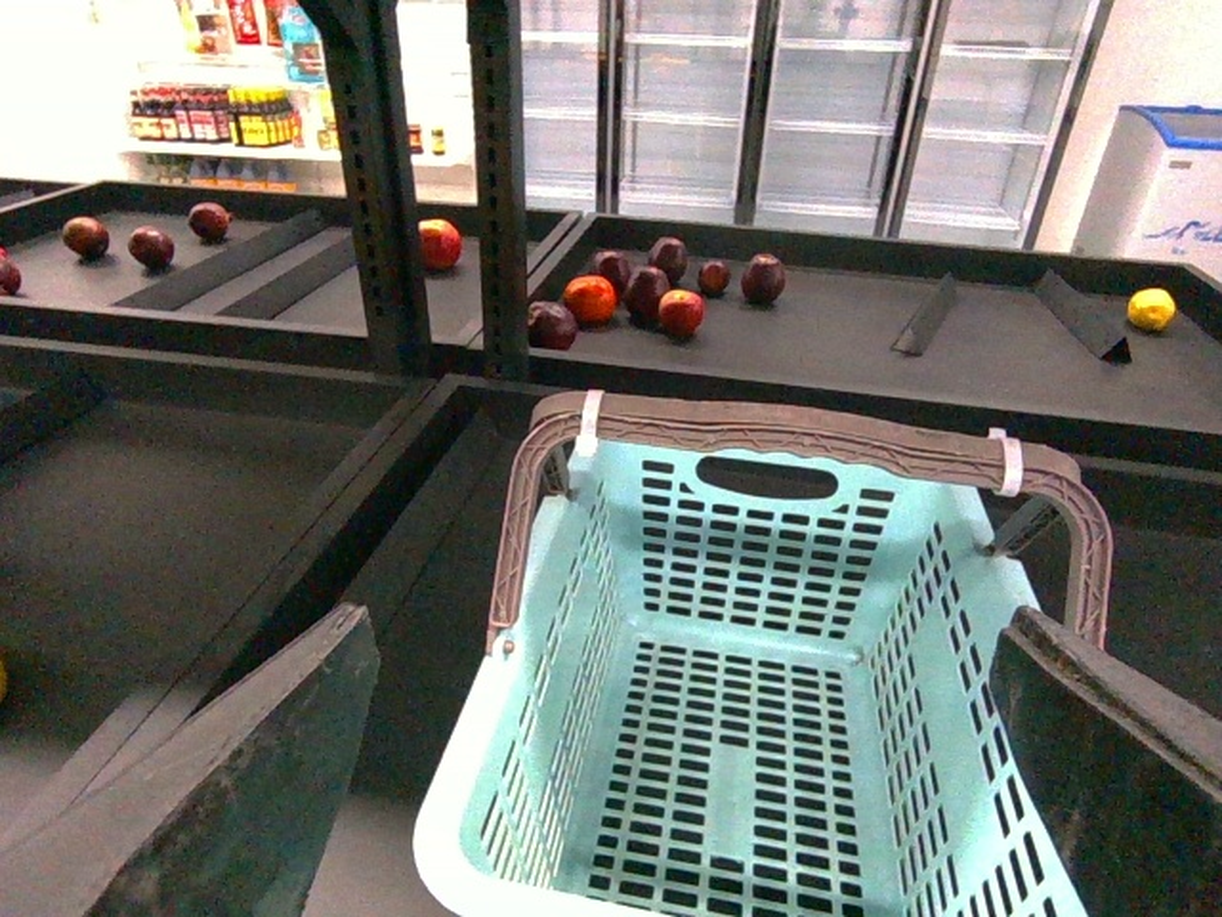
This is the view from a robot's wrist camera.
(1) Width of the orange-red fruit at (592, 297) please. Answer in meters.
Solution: 0.087 m
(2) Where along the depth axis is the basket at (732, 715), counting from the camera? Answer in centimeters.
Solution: 58.8 cm
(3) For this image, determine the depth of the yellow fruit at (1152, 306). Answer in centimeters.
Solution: 127.7 cm
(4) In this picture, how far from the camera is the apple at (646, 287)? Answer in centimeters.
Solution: 125.4 cm
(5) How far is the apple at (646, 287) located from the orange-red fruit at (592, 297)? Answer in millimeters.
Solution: 92 mm
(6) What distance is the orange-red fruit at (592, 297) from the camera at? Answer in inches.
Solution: 48.6 in
